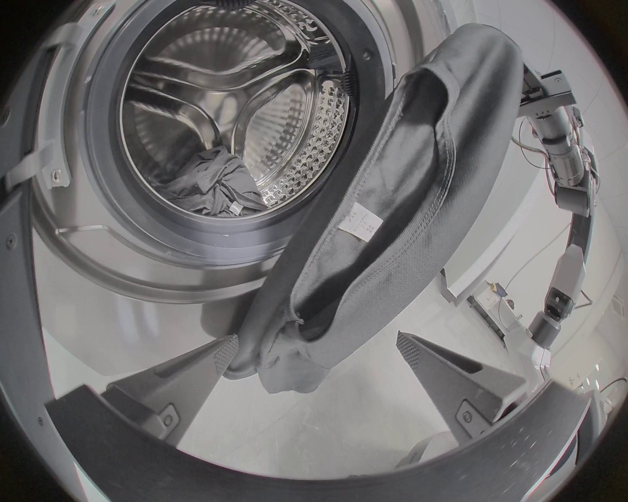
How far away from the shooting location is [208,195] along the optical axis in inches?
8.02

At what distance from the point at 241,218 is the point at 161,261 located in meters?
0.15

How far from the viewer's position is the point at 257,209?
36.1cm

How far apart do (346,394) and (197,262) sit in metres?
0.52

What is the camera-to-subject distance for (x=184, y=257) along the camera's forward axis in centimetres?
14.8

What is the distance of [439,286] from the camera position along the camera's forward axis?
162.9 centimetres

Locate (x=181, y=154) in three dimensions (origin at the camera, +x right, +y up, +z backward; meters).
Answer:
(-0.288, 0.210, -0.280)

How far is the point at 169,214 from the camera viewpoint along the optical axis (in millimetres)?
159

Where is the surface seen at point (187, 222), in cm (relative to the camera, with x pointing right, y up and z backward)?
(-15.9, 3.6, -18.4)

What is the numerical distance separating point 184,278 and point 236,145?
0.33 meters

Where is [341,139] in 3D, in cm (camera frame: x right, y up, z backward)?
(4.8, 19.3, -26.1)

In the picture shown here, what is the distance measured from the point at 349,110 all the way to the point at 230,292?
341 millimetres

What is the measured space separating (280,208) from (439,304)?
1.61 m

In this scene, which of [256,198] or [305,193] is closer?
[305,193]

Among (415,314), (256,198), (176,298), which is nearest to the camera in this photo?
(176,298)

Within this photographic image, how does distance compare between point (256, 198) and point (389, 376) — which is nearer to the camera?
point (256, 198)

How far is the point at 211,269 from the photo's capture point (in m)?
0.18

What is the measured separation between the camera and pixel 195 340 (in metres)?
0.25

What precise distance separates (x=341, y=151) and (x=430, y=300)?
1467mm

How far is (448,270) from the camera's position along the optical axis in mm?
1733

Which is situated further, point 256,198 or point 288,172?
point 288,172

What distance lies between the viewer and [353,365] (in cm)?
48.6

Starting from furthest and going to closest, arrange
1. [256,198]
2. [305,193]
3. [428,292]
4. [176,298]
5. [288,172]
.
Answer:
[428,292], [288,172], [256,198], [305,193], [176,298]
